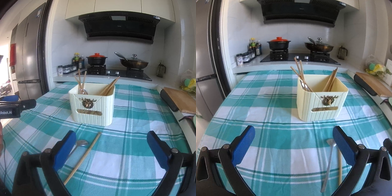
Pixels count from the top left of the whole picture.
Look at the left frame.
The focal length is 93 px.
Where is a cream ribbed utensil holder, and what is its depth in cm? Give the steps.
Position in the image: (92, 105)
Edge pixels: (70, 102), (114, 105)
Apparent size = √((114 − 70)² + (105 − 102)²) = 44 px
True size ≈ 15.6 cm
Distance = focal length × true size ÷ apparent size = 93 × 15.6 ÷ 44 = 33.0 cm
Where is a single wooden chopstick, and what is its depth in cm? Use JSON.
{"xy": [84, 157], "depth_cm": 22.0}
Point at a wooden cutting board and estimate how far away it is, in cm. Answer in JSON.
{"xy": [184, 101], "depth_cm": 39.6}
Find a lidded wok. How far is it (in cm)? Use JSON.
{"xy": [133, 62], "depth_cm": 81.4}
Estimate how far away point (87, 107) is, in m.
0.304
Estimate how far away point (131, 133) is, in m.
0.315
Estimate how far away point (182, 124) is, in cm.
29.8
